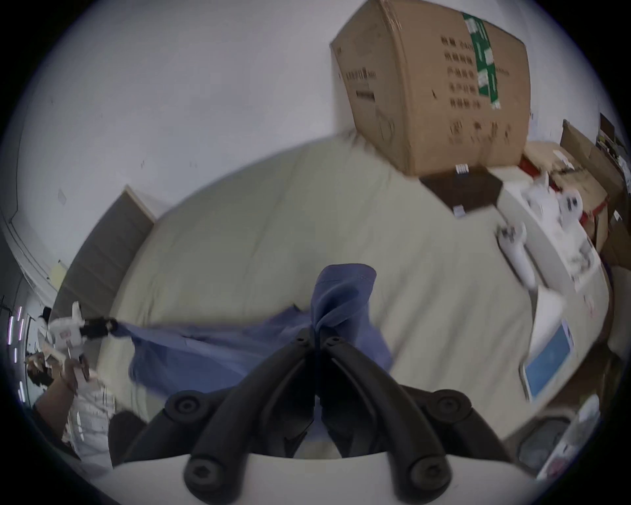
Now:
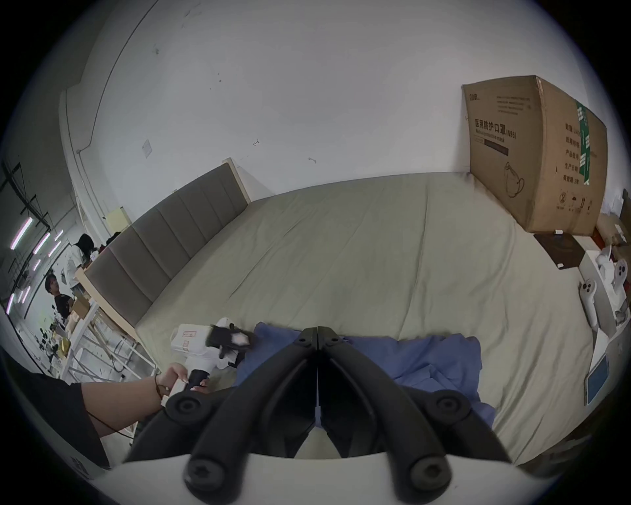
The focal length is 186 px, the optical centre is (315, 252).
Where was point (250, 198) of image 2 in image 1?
[155, 215]
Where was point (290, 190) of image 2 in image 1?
[185, 198]
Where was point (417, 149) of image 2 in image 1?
[291, 122]
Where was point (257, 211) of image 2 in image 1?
[158, 229]
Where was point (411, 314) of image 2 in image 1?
[242, 308]
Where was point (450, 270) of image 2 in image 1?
[288, 250]
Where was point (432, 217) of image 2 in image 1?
[289, 192]
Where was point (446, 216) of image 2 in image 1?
[304, 187]
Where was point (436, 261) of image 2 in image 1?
[276, 244]
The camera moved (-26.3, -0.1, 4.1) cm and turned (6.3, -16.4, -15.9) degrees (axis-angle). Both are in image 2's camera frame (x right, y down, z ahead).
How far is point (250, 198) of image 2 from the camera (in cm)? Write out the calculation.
Match in image 1: (155, 215)
Lens distortion: too large to triangulate
Depth by eye ≈ 136.2 cm
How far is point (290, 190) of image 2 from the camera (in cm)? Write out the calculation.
Match in image 1: (185, 198)
Lens distortion: too large to triangulate
Depth by eye ≈ 123.1 cm
